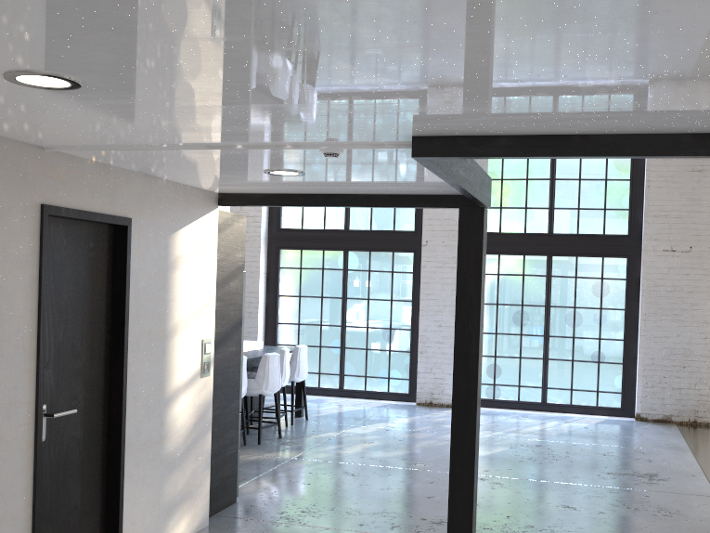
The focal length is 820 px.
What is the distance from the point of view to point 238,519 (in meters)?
5.81

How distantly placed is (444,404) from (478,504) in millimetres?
5233

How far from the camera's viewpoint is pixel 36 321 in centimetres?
392

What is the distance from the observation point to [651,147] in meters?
2.99

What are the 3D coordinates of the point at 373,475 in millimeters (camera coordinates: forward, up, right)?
(7247, -1861, 165)

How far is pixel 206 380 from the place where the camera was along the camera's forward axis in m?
5.58

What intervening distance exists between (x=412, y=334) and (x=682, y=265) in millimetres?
3861

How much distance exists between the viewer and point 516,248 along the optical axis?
1162 centimetres

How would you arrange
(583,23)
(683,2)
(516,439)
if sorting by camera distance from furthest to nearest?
(516,439) > (583,23) > (683,2)

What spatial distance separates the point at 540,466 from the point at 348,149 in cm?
523

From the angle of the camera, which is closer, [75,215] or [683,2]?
[683,2]

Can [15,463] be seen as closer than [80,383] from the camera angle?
Yes

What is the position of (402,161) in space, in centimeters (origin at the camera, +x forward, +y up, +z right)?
(391, 50, 23)

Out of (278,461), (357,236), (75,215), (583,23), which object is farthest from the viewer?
(357,236)

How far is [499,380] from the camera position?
11682 millimetres

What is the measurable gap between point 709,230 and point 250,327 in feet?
21.8

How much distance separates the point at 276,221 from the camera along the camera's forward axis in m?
12.7

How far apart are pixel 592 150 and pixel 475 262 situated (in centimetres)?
204

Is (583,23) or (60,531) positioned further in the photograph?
(60,531)

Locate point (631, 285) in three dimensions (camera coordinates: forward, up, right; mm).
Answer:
(11148, -260, 3801)

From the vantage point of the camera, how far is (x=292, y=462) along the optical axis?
7695 millimetres

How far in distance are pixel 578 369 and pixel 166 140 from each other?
8922 millimetres

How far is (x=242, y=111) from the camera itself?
116 inches
